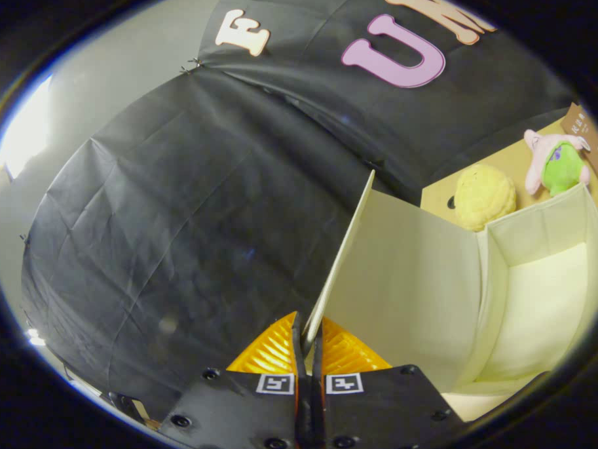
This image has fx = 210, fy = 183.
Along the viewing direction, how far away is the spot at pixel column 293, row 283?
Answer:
About 58.7 cm
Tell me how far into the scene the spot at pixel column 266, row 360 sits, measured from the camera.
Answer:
About 8.4 cm
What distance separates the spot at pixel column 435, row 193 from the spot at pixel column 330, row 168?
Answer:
About 41.0 cm
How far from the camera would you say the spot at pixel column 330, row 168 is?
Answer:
About 77.8 cm
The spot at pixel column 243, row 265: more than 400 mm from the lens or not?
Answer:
Yes
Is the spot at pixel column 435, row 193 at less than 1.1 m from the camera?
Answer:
Yes
